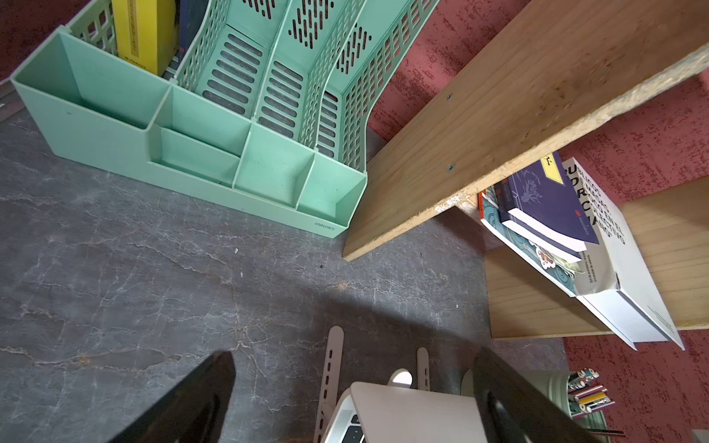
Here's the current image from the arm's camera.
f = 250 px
lateral/vertical alignment correction for the yellow book at column 146, row 20
Round it. Write numbers in words.
left twenty-two centimetres and up fifteen centimetres
What is the remaining forward travel for the fingers to reach the yellow book at column 146, row 20? Round it. Write numbers in words.
twenty-six centimetres
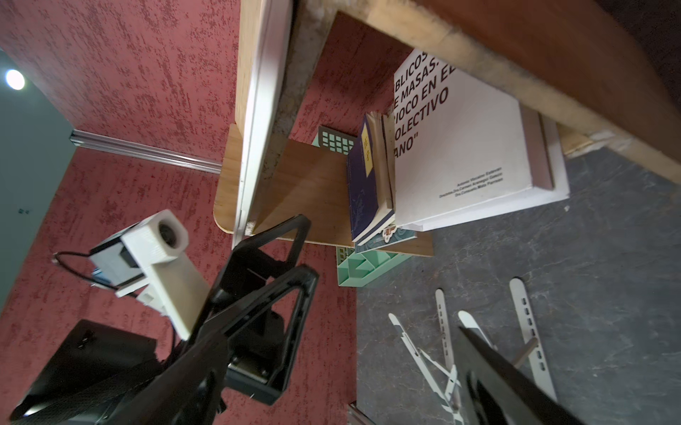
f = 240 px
lateral/vertical alignment correction for the white book at column 471, row 157
Round it. Write numbers in words.
right twelve centimetres and up three centimetres
What is the remaining forward travel for the fingers to reach the white book at column 471, row 157? Round it. Write numbers in words.
fourteen centimetres
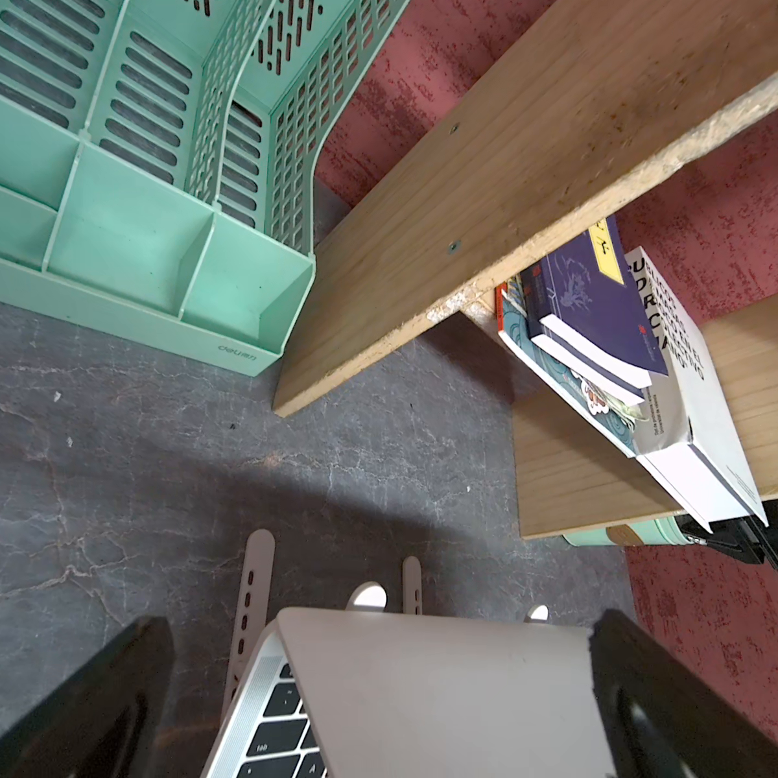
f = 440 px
What is the remaining forward travel for the fingers to reach the white book at column 688, row 444? Round it. Write numbers in words.
twenty centimetres
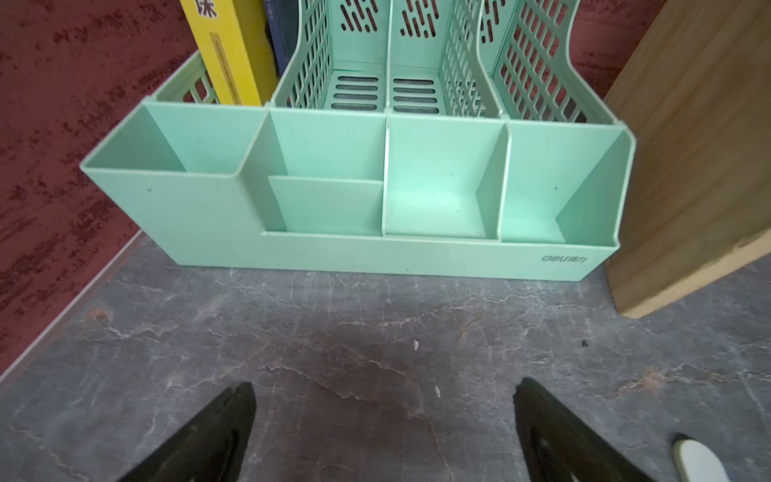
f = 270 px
What is the remaining forward travel for the fingers to reach the yellow book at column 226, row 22? Round it. Write numbers in words.
nineteen centimetres
